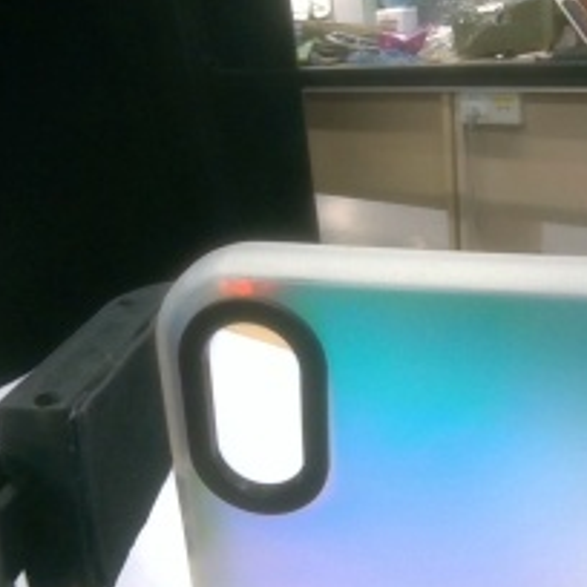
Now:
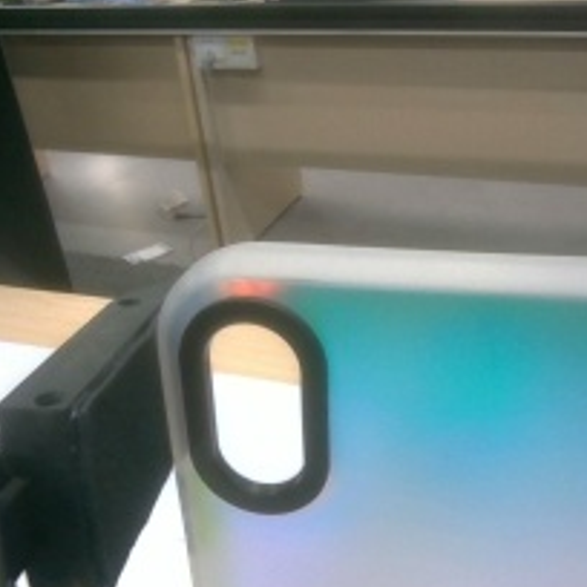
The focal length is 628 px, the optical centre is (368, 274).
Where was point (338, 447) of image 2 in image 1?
moved
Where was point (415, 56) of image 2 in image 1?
out of view
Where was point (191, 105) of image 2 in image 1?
[450, 157]
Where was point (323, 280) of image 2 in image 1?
moved
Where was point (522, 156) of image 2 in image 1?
out of view
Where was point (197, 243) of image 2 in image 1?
hidden
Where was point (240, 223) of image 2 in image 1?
hidden
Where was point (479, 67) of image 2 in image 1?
out of view
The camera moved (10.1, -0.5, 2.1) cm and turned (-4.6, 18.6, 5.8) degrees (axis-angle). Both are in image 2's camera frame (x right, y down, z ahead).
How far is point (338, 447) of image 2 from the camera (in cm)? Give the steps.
Same point in image 1: it moved, so can't triangulate
Depth by eye ≈ 8.0 cm
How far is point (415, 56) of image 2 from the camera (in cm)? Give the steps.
Same point in image 1: out of view, so can't triangulate
Depth by eye ≈ 151.1 cm
